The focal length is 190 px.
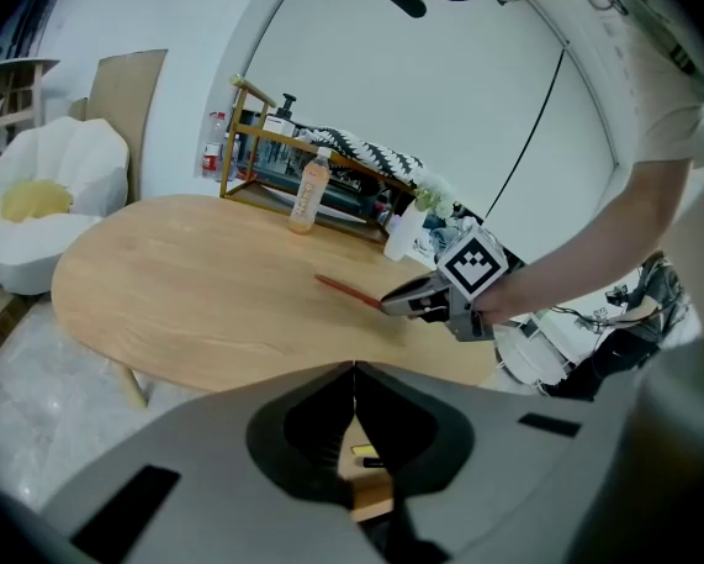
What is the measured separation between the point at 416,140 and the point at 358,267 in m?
0.91

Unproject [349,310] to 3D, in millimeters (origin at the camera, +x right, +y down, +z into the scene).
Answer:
(-4, 50, 328)

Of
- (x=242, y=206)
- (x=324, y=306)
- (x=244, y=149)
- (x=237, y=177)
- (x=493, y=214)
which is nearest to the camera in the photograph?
(x=324, y=306)

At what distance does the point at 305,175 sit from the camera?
393mm

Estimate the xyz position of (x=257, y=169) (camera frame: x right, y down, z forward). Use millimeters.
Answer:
(-583, -678, 956)

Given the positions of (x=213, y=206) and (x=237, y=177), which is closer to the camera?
(x=213, y=206)

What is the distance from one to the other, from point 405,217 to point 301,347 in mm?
469

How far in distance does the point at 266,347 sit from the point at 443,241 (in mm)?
1335

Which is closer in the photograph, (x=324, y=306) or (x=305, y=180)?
(x=324, y=306)

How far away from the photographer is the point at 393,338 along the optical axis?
12.34 inches

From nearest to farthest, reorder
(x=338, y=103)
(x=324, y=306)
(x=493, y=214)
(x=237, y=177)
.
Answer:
(x=324, y=306), (x=338, y=103), (x=237, y=177), (x=493, y=214)

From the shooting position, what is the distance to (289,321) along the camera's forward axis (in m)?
0.26

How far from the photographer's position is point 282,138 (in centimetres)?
41.3

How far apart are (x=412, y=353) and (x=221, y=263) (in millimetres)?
361

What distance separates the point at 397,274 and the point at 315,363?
37.3 cm

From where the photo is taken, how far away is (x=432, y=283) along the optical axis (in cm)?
26.9

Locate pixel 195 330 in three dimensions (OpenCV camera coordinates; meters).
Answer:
(-0.187, 0.059, 0.183)

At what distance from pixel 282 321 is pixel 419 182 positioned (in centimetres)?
48.0

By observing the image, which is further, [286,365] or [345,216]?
[345,216]

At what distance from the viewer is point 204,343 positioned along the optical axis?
17.8cm

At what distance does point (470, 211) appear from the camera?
1156mm

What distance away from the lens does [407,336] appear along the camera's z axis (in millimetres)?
332

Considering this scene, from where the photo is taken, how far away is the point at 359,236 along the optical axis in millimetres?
639
